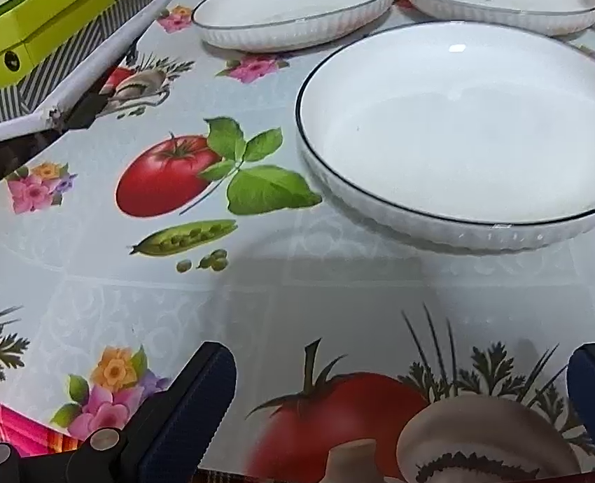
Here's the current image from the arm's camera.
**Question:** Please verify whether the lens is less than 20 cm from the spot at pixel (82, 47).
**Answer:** No

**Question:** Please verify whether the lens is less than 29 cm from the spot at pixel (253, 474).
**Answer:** Yes

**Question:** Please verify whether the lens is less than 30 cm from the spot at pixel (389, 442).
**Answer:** Yes

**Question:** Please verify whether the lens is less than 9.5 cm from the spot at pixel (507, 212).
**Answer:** No

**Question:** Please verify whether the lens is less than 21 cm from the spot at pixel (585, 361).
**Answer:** Yes

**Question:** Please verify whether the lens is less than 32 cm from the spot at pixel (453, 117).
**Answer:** Yes

